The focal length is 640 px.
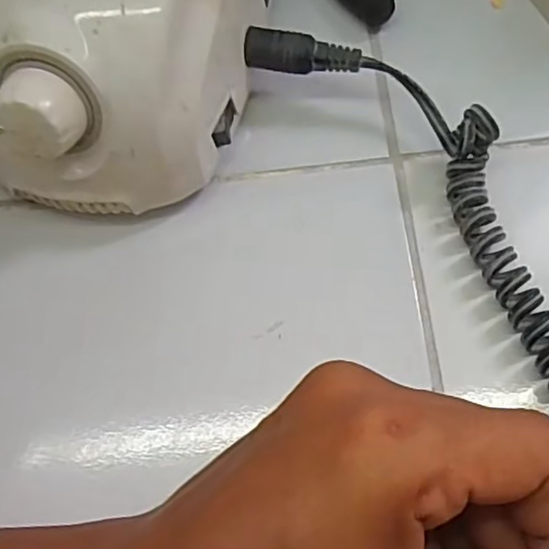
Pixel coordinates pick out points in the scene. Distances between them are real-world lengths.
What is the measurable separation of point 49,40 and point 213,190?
0.085 metres

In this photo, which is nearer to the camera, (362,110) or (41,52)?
(41,52)

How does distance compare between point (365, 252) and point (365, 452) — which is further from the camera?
point (365, 252)

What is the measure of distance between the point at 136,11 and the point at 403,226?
0.417ft

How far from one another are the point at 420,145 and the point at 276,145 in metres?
0.062

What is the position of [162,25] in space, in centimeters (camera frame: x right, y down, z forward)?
(-3.7, -8.3, 21.7)

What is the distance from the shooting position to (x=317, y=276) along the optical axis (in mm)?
257

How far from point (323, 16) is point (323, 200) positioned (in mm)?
92

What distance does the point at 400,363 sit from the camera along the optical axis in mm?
242

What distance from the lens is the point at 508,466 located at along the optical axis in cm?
15.7

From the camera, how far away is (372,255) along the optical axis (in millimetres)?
258

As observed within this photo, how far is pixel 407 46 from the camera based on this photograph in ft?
0.986

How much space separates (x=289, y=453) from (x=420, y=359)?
0.094m

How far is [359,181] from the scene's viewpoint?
0.886 ft

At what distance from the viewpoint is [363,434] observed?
152 mm

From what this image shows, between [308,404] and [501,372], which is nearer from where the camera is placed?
[308,404]

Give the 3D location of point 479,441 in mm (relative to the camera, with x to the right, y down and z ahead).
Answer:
(51, 41, 156)

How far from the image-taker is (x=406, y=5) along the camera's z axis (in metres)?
0.303

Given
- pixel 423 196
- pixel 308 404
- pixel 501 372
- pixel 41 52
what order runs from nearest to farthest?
pixel 308 404, pixel 41 52, pixel 501 372, pixel 423 196

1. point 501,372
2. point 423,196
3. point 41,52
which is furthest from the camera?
point 423,196

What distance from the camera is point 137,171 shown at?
0.241 meters

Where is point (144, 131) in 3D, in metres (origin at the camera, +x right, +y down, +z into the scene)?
(-0.045, -0.050, 0.229)

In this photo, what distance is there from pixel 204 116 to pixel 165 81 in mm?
23
